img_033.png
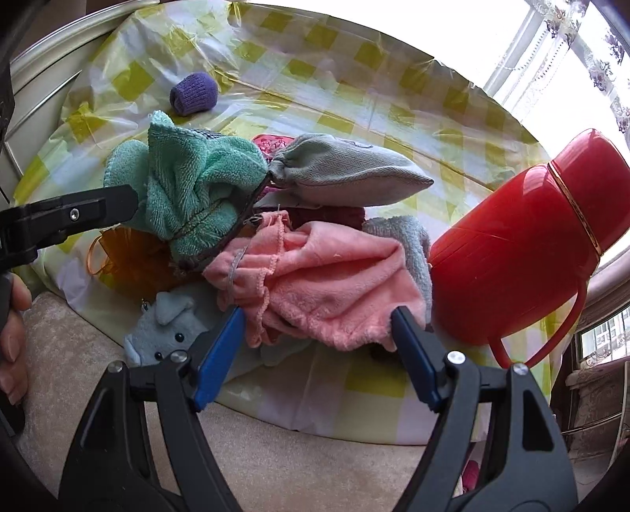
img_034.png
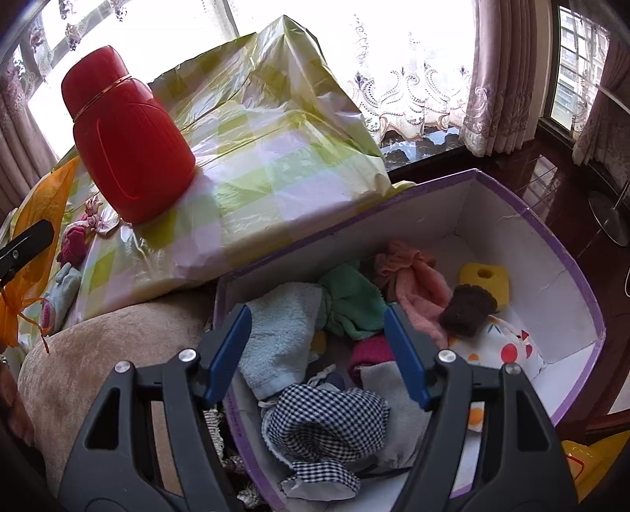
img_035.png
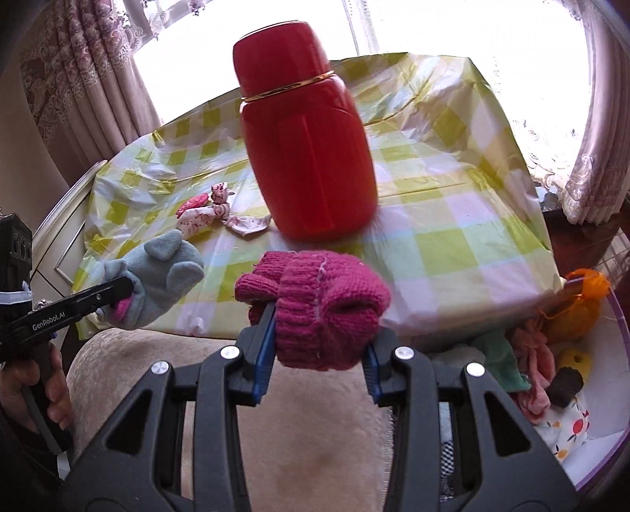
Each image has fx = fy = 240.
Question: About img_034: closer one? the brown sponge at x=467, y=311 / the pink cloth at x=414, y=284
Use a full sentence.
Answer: In the comparison between the brown sponge at x=467, y=311 and the pink cloth at x=414, y=284, the closer to the camera is the brown sponge.

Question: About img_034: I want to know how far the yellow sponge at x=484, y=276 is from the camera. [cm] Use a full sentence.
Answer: Looking through the camera, the yellow sponge at x=484, y=276 is about 23.9cm away.

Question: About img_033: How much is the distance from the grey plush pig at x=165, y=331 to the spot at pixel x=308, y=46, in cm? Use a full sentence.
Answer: A straight line from the grey plush pig at x=165, y=331 to the spot at pixel x=308, y=46 would be 53.3cm long.

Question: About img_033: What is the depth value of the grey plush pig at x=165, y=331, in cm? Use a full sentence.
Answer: The z-distance from the camera to the grey plush pig at x=165, y=331 is 11.7cm.

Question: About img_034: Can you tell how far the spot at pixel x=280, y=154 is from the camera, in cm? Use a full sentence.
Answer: In camera coordinates, the spot at pixel x=280, y=154 has a depth of 25.4cm.

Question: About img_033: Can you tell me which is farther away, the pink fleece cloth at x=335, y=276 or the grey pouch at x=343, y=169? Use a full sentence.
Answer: For the pink fleece cloth at x=335, y=276 versus the grey pouch at x=343, y=169, the deeper object is the grey pouch.

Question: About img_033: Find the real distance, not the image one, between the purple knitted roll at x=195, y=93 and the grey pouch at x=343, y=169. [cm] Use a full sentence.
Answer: The distance from the purple knitted roll at x=195, y=93 to the grey pouch at x=343, y=169 is 26.3cm.

